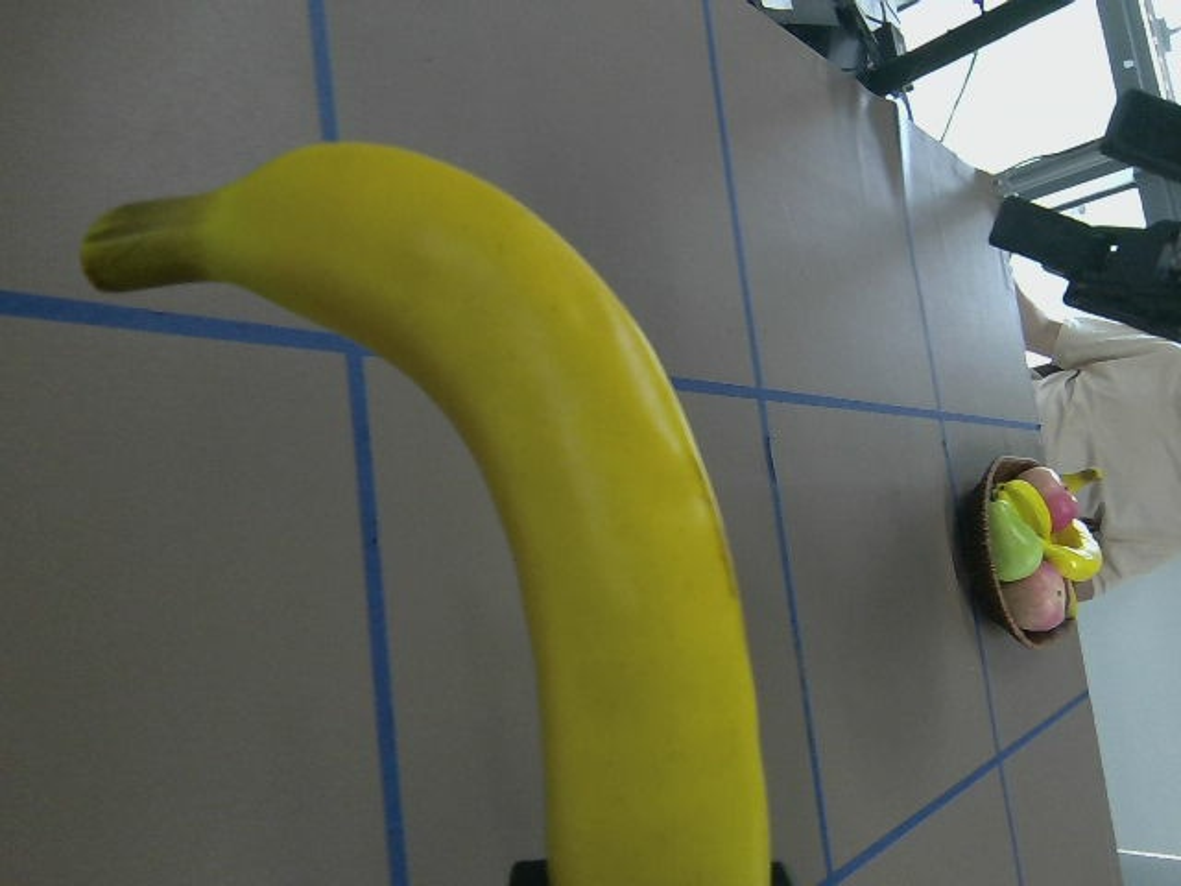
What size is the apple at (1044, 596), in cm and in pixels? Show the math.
True span ≈ 7.1 cm
Endpoints: (1010, 613), (1065, 587)
Span in pixels = √((1065 - 1010)² + (613 - 587)²) = 61 px
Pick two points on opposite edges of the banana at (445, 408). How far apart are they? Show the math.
True span ≈ 14.7 cm
Endpoints: (262, 169), (767, 828)
Span in pixels = √((767 - 262)² + (828 - 169)²) = 830 px
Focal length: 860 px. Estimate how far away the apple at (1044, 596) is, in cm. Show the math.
Distance from the camera = focal length · true span / span in pixels = 860 · 7.1 / 61 = 100.1 cm
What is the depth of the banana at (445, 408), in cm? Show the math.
Distance from the camera = focal length · true span / span in pixels = 860 · 14.7 / 830 = 15.2 cm
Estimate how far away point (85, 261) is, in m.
0.192
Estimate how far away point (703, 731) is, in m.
0.130
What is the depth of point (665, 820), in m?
0.125
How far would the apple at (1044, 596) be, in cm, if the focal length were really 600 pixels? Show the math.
Distance from the camera = focal length · true span / span in pixels = 600 · 7.1 / 61 = 69.8 cm
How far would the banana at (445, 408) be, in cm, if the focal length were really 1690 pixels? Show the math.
Distance from the camera = focal length · true span / span in pixels = 1690 · 14.7 / 830 = 29.9 cm
